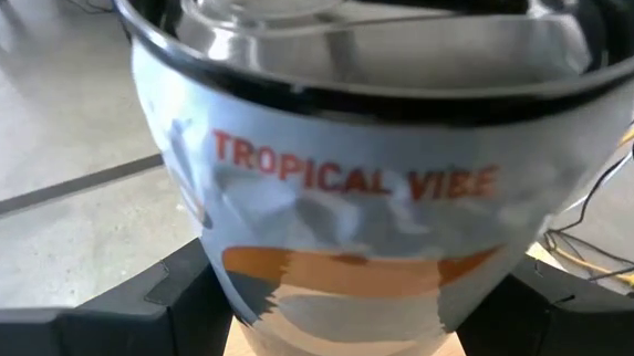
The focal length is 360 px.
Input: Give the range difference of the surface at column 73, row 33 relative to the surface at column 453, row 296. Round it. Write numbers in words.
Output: Two hundred twenty-one centimetres
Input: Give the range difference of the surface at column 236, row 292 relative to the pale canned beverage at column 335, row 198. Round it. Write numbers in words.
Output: Two centimetres
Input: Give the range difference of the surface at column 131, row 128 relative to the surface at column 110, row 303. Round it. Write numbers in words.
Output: One hundred sixty-one centimetres
